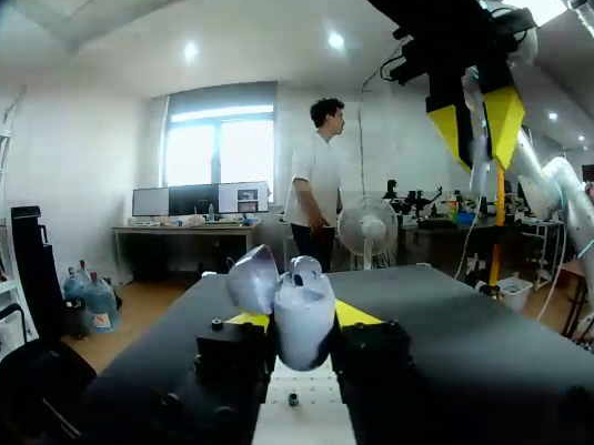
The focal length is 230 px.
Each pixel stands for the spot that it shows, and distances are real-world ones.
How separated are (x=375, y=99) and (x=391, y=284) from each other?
114.16 inches

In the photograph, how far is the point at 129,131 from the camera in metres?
2.275

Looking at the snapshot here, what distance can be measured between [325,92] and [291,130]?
0.695m

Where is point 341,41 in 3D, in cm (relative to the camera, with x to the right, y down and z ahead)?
(44.1, -183.1, 181.7)

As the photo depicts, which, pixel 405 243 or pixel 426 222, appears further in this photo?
pixel 405 243

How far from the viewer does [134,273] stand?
2.477 meters

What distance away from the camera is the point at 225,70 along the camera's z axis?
7.359 ft

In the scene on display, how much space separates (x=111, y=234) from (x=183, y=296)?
8.179 ft

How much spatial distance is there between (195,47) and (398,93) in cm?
258.6

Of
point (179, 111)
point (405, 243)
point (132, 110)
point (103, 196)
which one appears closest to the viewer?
point (405, 243)

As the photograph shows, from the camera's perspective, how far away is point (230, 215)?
2457 millimetres

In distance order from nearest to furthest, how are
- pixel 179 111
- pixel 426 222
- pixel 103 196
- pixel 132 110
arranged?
pixel 426 222 < pixel 103 196 < pixel 132 110 < pixel 179 111

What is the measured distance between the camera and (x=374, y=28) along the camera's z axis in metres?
1.546

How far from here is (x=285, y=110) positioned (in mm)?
2720

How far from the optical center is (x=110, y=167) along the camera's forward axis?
202.9 centimetres

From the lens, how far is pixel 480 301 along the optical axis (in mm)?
358

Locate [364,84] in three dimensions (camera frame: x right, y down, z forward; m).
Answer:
(0.902, -1.840, 2.648)

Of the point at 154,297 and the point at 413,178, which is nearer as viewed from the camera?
the point at 154,297

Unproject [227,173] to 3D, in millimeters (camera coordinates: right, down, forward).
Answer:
(-901, -622, 2868)

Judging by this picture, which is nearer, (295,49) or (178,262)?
(295,49)

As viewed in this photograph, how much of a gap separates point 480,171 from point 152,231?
7.999 feet

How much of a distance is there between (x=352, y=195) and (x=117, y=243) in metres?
2.956

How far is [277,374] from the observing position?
0.781 ft
